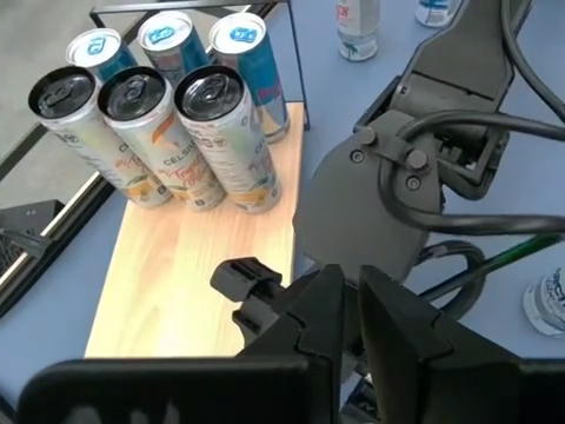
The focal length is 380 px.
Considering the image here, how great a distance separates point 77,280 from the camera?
18.48 inches

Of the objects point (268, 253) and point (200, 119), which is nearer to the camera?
point (200, 119)

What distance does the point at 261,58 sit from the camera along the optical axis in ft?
1.190

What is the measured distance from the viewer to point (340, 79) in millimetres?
545

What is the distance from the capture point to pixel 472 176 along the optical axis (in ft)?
0.614

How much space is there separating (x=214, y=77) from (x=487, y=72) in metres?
0.207

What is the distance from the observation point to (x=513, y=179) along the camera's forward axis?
0.433 m

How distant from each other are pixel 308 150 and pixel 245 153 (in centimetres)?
18.6

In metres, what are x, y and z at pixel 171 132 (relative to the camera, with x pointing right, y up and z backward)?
(-0.090, 0.065, -0.320)

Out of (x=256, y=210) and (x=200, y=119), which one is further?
(x=256, y=210)

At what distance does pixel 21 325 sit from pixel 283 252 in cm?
31.5

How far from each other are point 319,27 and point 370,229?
0.516 meters

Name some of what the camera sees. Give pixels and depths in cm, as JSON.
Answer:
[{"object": "pale-wood shelf board", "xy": [199, 265], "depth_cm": 40.7}]

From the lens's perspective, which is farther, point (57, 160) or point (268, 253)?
point (57, 160)

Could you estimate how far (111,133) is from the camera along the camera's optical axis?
33.7 cm

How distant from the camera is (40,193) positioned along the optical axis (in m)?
1.587

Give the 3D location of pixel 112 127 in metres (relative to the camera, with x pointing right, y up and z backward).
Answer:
(-0.133, 0.066, -0.310)

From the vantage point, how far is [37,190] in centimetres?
160.1
